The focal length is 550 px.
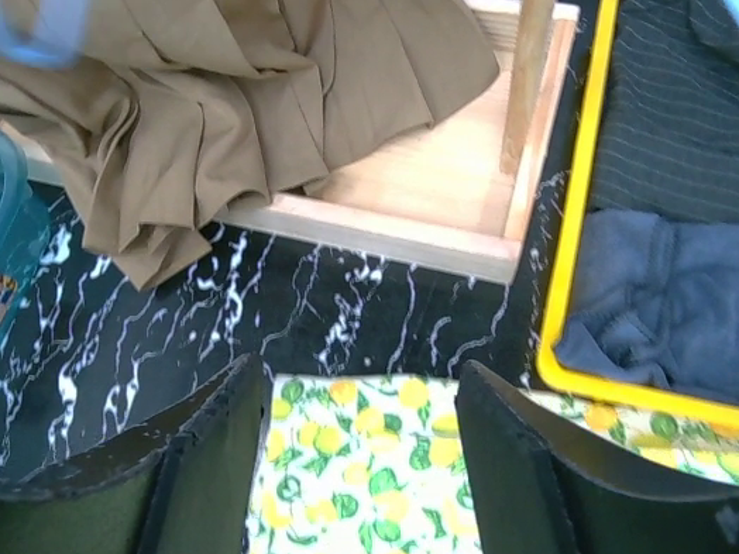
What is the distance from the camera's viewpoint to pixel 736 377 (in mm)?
382

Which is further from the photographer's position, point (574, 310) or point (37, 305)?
point (37, 305)

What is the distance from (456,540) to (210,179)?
31.3 centimetres

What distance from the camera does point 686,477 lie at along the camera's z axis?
0.071m

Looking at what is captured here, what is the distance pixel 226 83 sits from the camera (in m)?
0.449

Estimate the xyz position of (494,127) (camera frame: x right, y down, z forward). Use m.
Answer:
(0.110, -0.131, 0.492)

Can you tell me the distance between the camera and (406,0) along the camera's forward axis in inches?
18.67

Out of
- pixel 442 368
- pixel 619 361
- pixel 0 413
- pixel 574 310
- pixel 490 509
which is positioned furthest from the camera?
pixel 0 413

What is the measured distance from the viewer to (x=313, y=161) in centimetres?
46.3

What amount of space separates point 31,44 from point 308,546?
1.186ft

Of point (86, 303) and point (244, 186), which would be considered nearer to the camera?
point (244, 186)

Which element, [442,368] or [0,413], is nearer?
[442,368]

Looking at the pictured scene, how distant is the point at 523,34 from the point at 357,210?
17.3 cm

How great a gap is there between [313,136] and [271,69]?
0.205 ft

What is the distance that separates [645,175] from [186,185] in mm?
348

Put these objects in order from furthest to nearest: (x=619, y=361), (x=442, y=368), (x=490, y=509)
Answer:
(x=442, y=368) → (x=619, y=361) → (x=490, y=509)

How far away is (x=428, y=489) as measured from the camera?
0.375 metres

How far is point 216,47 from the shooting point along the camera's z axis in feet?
1.251

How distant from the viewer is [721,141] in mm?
417

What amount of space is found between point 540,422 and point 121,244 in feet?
1.323

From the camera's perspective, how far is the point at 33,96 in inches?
15.13

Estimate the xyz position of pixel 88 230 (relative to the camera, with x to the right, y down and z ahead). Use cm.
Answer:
(-21.4, -3.5, 41.7)

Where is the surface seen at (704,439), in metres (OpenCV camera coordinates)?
(0.216, 0.105, 0.353)
